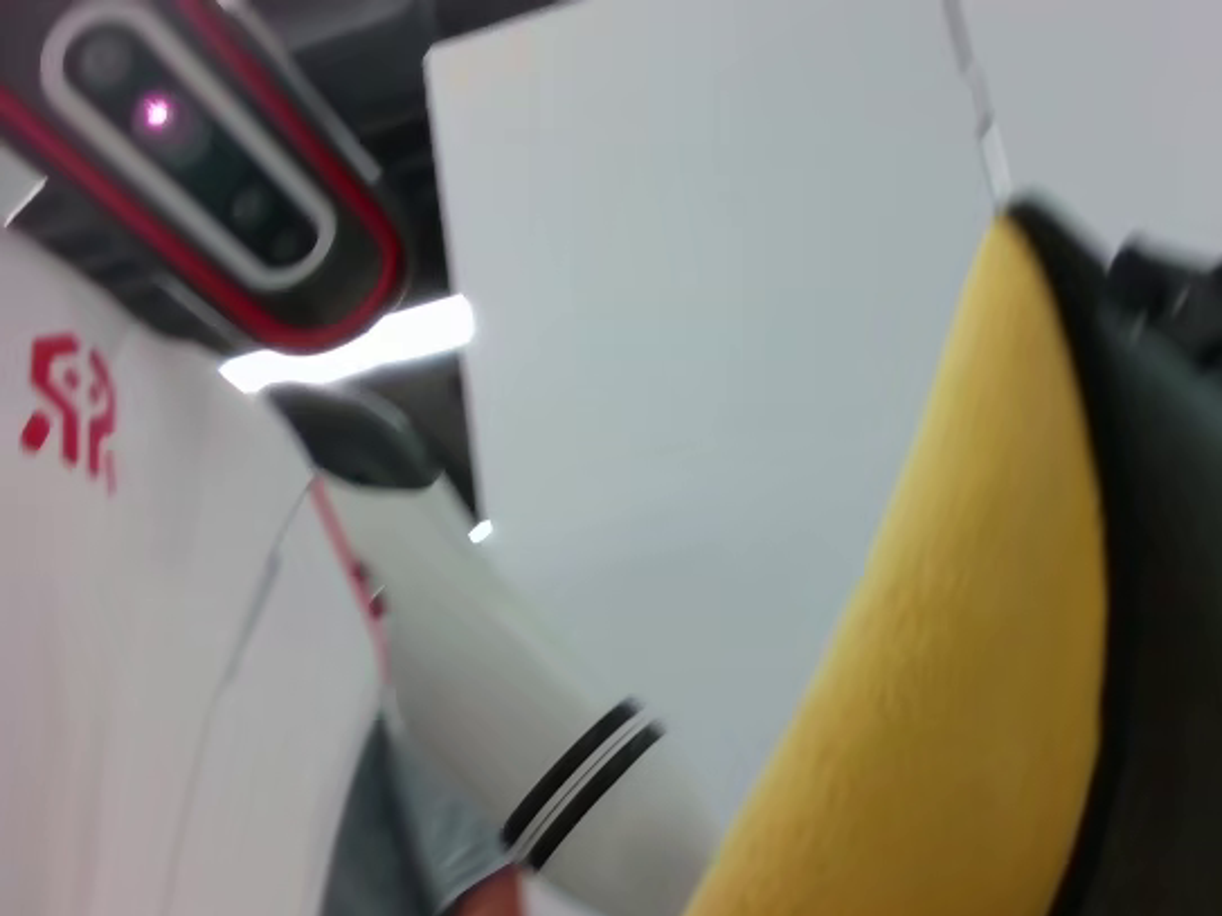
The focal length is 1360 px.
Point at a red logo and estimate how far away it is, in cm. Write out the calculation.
Position in the image: (77, 392)
Endpoints: (67, 465), (71, 335)
Span in pixels = √((71 − 67)² + (465 − 335)²) = 130 px
Physical span ≈ 2.8 cm
Distance from the camera = focal length × physical span / span in pixels = 1360 × 2.8 / 130 = 29.3 cm
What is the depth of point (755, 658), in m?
0.85
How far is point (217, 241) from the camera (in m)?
0.30
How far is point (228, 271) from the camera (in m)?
0.31
